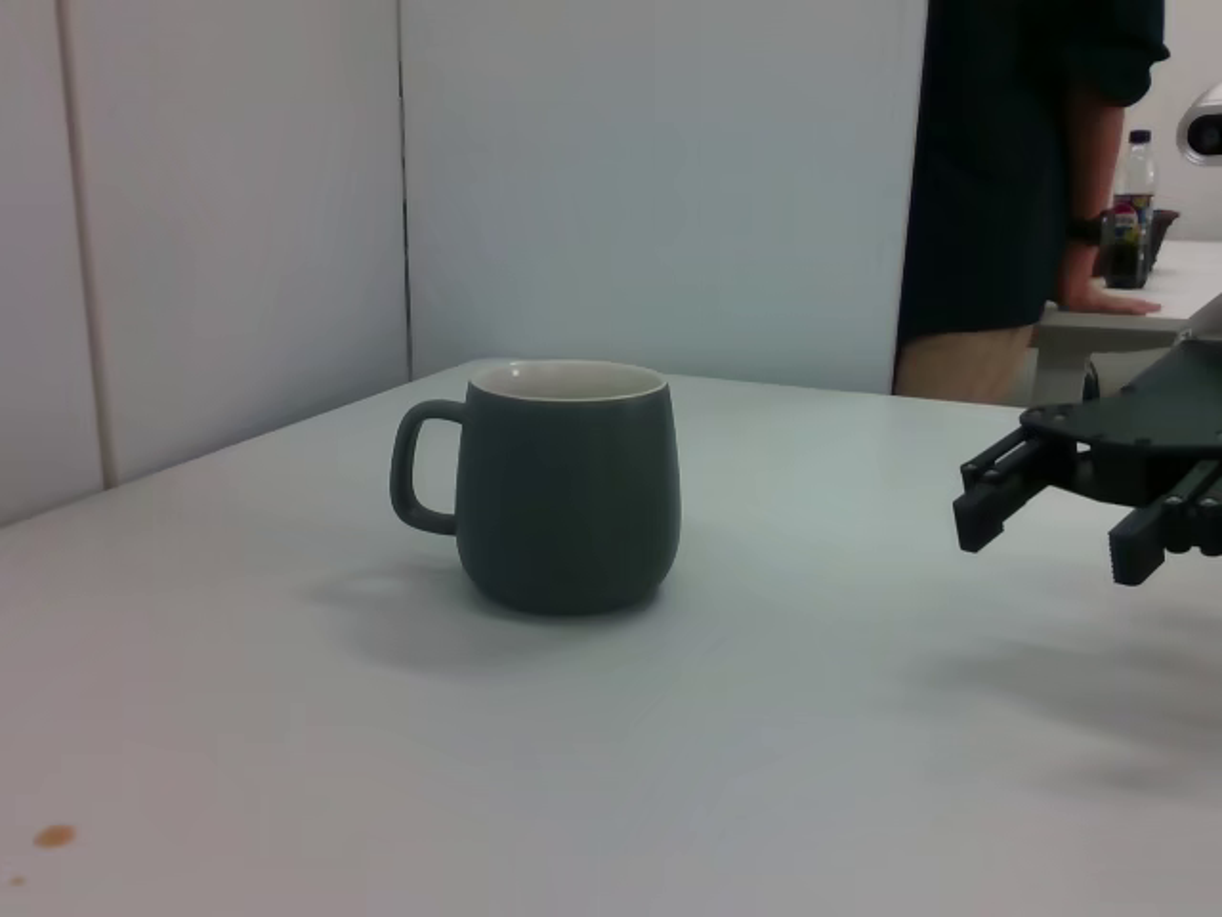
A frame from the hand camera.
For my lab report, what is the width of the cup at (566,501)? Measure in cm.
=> 12.3
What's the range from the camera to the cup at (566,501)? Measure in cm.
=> 44.3
